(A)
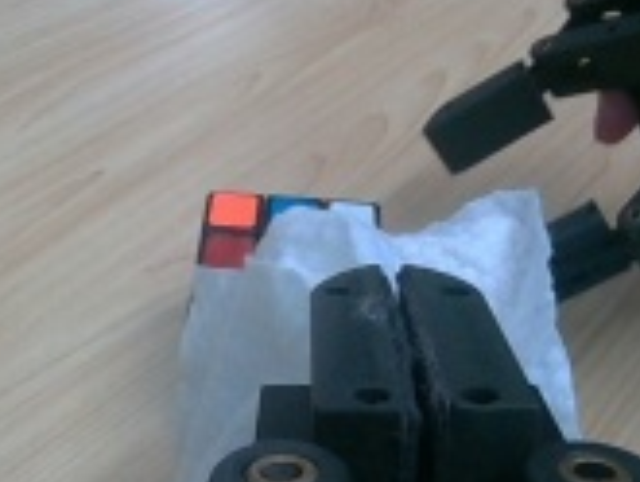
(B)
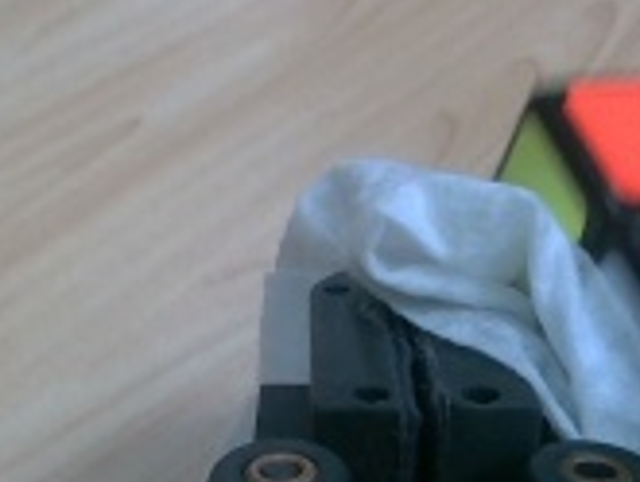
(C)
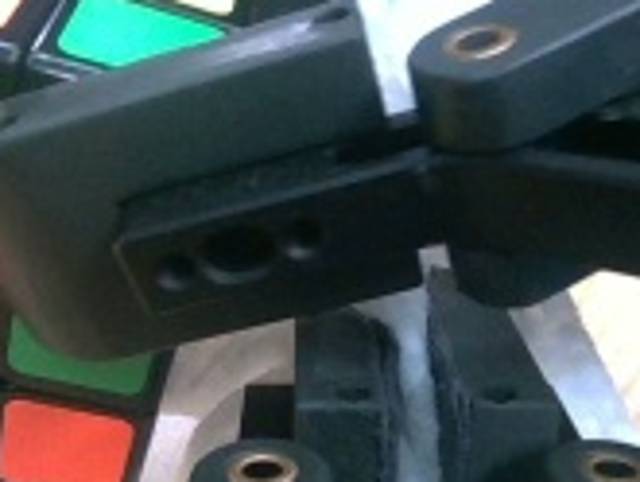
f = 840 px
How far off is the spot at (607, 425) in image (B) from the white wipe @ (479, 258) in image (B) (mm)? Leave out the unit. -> 22
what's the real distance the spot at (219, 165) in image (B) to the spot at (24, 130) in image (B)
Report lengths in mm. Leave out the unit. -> 57
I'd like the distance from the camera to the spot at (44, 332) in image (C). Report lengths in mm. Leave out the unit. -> 65
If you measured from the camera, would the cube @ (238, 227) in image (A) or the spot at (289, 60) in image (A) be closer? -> cube @ (238, 227) in image (A)
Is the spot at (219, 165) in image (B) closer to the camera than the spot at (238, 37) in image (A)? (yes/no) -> yes
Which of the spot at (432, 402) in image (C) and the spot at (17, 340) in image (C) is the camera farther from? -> spot at (432, 402) in image (C)
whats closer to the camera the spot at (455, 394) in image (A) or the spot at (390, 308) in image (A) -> spot at (455, 394) in image (A)
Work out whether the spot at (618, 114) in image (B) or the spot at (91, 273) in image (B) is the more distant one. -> spot at (91, 273) in image (B)
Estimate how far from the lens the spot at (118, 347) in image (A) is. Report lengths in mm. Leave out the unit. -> 299
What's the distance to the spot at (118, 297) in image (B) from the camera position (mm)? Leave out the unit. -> 212
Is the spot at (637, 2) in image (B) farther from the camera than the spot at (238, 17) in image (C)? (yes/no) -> yes
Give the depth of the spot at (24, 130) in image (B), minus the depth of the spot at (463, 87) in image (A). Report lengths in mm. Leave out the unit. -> -178
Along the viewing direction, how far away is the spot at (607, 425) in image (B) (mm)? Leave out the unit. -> 78
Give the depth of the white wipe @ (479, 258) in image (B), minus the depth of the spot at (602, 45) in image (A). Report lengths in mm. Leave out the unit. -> -179
